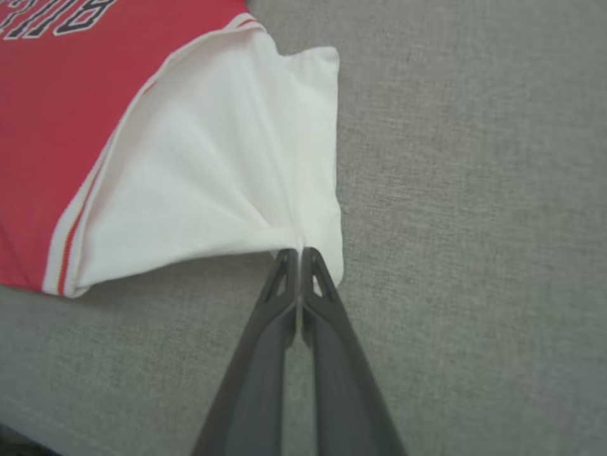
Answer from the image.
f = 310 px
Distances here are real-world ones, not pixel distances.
straight-line distance the point at column 433, row 199 to the point at column 319, row 161: 2.0 inches
depth of the point at column 319, row 161: 5.1 inches
the point at column 353, row 96/the point at column 455, row 364 farther from lens: the point at column 353, row 96
the point at column 468, row 292 observed depth: 4.8 inches
